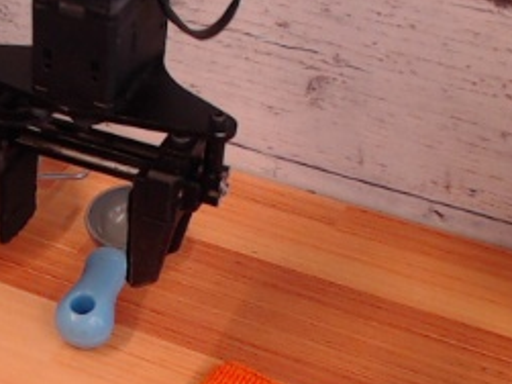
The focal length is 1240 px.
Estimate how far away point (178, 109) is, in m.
0.391
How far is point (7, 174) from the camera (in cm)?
42.9
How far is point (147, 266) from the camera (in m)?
0.418
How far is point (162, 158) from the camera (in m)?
0.396
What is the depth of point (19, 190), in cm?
44.4
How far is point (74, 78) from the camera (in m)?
0.385
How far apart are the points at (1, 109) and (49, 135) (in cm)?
2.0
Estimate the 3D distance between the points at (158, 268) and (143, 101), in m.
0.057
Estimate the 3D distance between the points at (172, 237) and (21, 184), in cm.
6.7
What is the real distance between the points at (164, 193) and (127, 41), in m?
0.048
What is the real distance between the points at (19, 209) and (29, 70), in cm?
6.0
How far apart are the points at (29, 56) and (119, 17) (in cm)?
5.3
